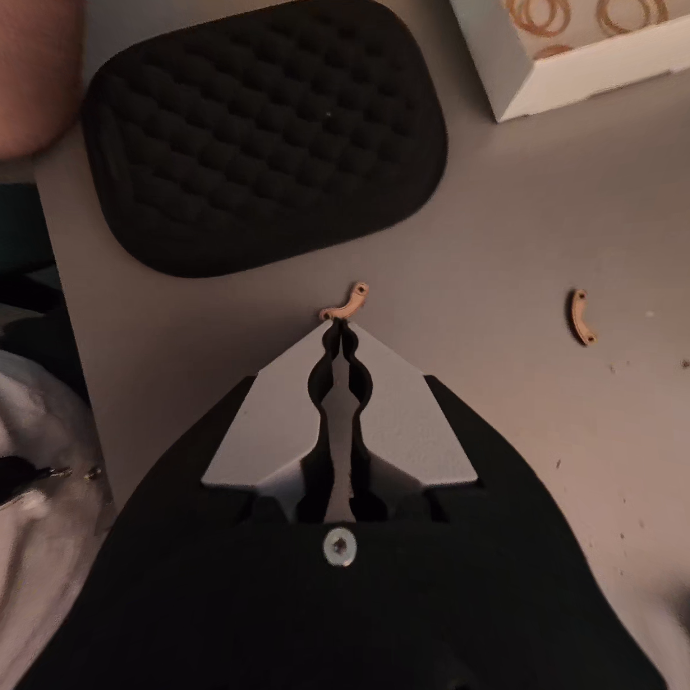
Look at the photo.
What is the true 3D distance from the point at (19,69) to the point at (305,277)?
14.0 centimeters
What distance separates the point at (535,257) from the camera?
16.2 centimeters
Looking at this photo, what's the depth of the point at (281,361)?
10.2 centimeters
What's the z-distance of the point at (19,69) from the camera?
11.7 centimeters
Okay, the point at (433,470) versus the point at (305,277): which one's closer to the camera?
the point at (433,470)
